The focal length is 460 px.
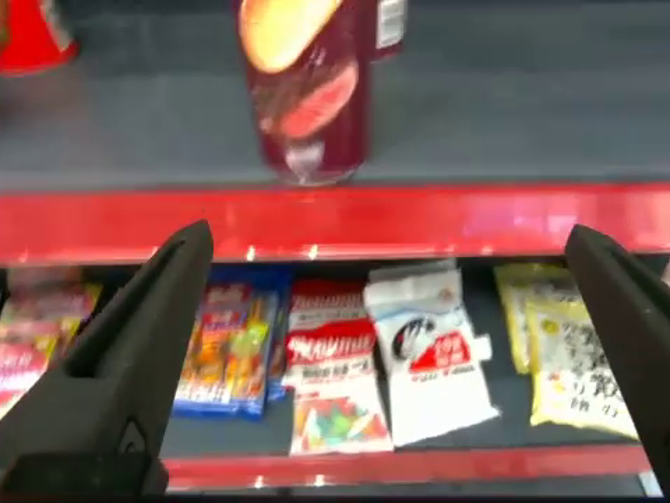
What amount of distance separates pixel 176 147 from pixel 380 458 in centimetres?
45.1

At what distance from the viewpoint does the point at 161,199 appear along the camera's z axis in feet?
0.876

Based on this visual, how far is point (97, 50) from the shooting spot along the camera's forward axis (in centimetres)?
41.4

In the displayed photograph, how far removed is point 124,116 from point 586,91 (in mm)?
333

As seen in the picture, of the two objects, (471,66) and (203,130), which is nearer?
(203,130)

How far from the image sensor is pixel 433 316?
2.079ft

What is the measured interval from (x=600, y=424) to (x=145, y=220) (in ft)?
1.898

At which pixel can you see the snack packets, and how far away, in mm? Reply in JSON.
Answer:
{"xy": [335, 365], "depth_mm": 605}

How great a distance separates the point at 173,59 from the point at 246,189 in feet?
0.662

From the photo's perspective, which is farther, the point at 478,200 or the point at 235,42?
the point at 235,42

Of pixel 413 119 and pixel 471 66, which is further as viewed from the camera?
pixel 471 66

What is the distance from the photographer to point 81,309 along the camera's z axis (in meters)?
0.720

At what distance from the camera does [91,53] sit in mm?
409

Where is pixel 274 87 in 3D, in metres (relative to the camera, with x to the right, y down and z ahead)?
(-0.030, -0.079, 0.223)

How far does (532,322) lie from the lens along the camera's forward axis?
647 mm

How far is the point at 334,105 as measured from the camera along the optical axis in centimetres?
22.7

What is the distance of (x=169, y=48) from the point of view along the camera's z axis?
412 mm

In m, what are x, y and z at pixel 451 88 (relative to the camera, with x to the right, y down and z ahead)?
(0.086, -0.121, 0.339)
